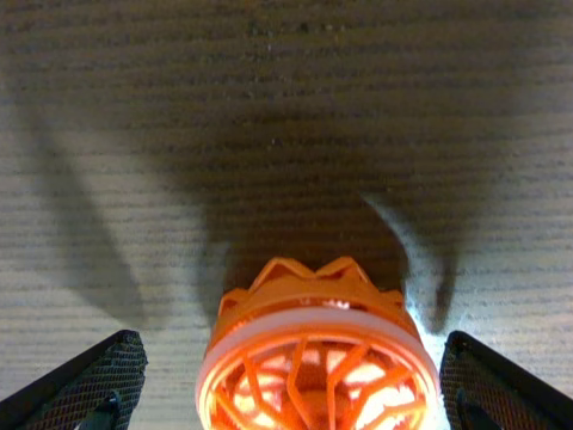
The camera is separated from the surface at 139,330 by 10.3 cm.
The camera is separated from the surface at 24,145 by 7.9 cm.
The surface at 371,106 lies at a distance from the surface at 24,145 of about 7.1 cm.
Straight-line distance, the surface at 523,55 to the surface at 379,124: 2.8 cm.
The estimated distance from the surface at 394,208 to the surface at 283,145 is 2.8 cm.
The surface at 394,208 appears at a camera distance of 8.5 cm.
